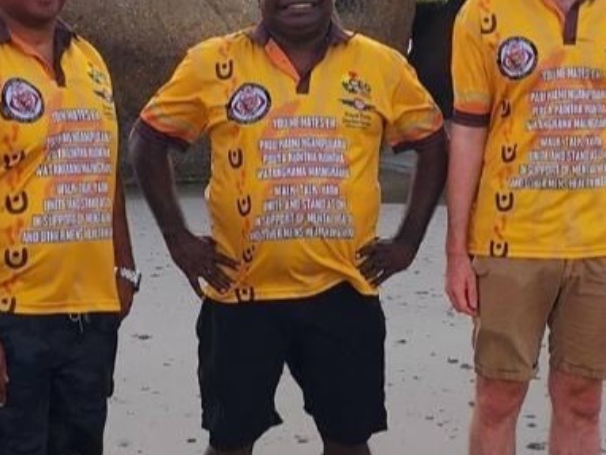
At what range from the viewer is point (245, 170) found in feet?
10.7

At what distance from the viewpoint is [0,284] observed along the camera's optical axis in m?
2.89

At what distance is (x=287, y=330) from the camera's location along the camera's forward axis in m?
3.31

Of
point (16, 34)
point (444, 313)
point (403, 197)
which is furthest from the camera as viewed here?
point (403, 197)

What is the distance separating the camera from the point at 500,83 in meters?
3.38

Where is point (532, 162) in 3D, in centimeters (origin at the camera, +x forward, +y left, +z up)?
(337, -51, 14)

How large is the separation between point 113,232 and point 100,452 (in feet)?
1.46

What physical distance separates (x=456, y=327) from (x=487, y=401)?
2.48 meters

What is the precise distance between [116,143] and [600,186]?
1.08 metres

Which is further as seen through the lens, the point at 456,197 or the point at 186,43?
the point at 186,43

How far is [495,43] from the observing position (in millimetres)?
3378

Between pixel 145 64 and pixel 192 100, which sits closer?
pixel 192 100

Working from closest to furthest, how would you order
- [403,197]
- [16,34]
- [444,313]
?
1. [16,34]
2. [444,313]
3. [403,197]

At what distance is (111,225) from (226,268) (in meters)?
0.33

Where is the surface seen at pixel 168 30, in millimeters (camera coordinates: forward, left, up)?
(10282, 908, 1333)

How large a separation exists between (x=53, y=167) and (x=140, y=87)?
24.0 ft

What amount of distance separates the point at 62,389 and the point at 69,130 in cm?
50

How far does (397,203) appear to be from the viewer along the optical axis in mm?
9368

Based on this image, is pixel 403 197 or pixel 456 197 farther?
pixel 403 197

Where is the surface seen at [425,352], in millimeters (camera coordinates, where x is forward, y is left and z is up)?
(5522, -447, -455)

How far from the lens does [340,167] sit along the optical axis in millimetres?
3267

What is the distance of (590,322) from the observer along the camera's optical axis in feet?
11.1

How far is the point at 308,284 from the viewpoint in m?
3.26
